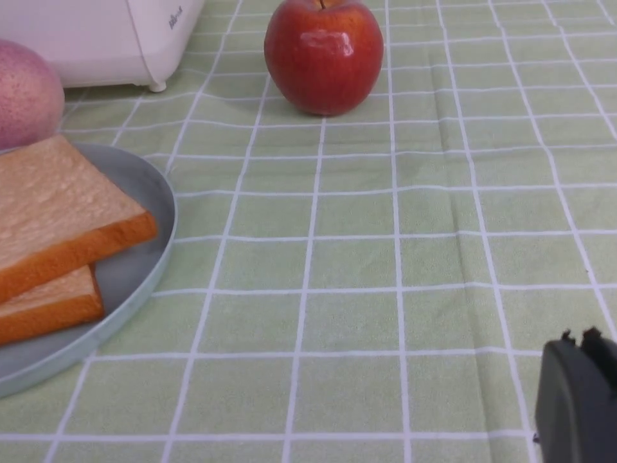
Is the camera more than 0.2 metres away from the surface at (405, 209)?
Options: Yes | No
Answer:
Yes
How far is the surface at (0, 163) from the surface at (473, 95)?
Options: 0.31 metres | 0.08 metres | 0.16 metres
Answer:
0.31 metres
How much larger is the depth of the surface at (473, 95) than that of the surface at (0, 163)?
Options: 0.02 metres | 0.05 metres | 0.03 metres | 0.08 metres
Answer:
0.08 metres
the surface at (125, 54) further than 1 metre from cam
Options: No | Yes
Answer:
No
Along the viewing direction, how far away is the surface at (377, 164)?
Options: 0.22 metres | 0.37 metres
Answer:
0.37 metres
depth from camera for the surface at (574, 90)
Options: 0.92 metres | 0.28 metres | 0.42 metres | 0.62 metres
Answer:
0.42 metres
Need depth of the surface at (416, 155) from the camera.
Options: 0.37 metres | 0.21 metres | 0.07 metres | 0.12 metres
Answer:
0.37 metres
